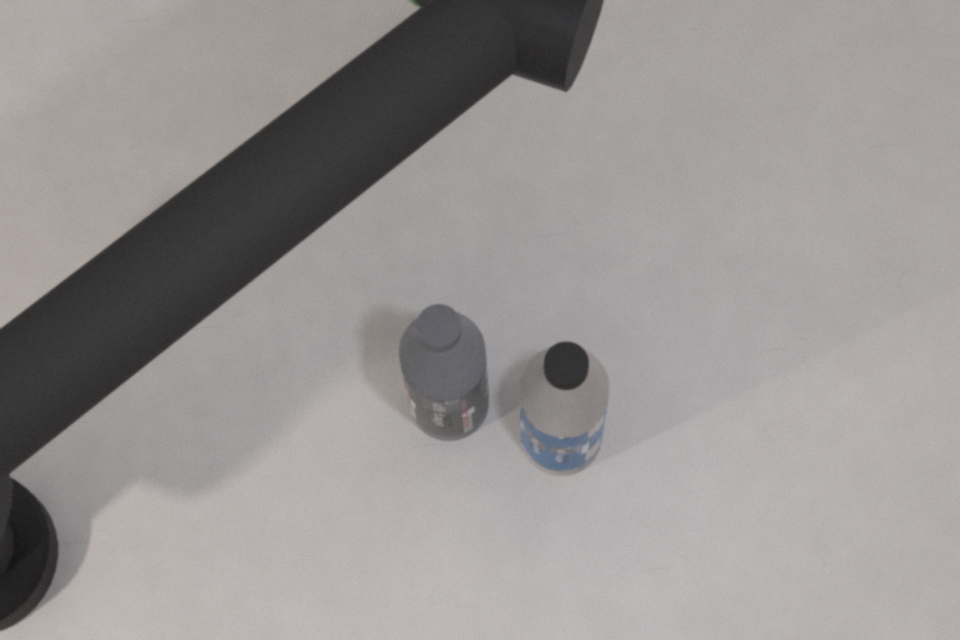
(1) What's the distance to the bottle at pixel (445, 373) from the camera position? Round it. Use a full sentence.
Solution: In camera coordinates, the bottle at pixel (445, 373) has a depth of 4 ft.
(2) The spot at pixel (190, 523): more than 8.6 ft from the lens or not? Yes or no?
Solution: No
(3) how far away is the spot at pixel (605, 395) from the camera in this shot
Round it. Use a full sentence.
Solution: By my estimate, the spot at pixel (605, 395) is 4 ft from the camera.
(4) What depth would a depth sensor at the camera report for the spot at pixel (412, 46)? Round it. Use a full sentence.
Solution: The picture puts the spot at pixel (412, 46) at a depth of 4 ft.
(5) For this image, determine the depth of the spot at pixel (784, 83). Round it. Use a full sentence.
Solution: The spot at pixel (784, 83) lies at roughly 5 ft from the camera.
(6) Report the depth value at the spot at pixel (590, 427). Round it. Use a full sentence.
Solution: The range from the camera to the spot at pixel (590, 427) is 4 ft.
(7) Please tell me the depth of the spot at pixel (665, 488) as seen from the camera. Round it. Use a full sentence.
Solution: The z-distance from the camera to the spot at pixel (665, 488) is 5 ft.
